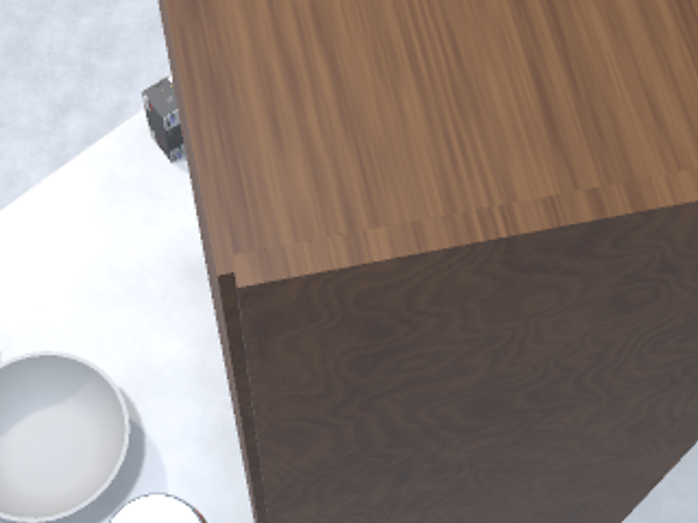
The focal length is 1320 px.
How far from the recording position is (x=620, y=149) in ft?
0.927

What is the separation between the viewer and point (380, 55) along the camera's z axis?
0.953ft

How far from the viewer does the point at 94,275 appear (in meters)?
0.989

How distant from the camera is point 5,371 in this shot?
0.928m

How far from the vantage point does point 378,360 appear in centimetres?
32.7

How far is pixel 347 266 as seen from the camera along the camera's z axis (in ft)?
0.884

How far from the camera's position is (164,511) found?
0.804m
